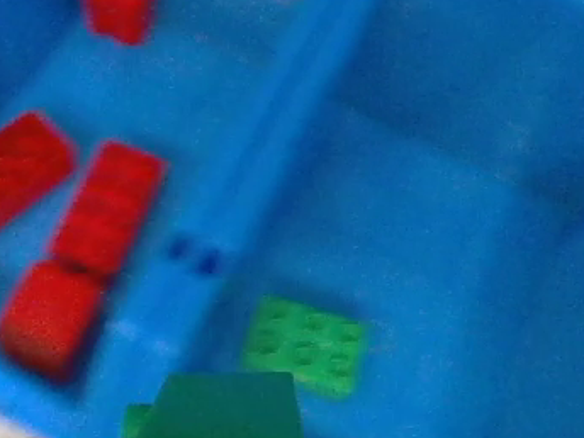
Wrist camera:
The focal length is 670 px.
(1) Would panning the wrist camera slightly right bring the red legos nearer the image centre?
Solution: no
(2) If the camera image were flipped horizontally, on which side of the green lego at column 304, row 342 would the red legos appear, left or right?
Solution: right
